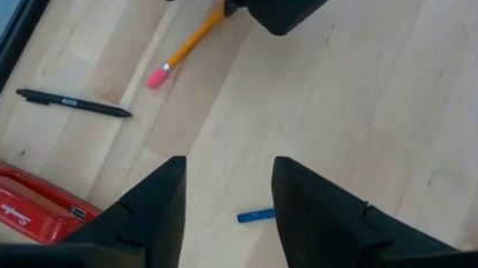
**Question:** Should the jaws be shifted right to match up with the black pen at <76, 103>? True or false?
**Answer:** false

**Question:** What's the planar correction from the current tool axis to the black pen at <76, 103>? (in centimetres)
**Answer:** 14.4 to the left; 7.3 down

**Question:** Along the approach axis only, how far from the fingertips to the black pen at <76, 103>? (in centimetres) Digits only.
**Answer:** 28.4

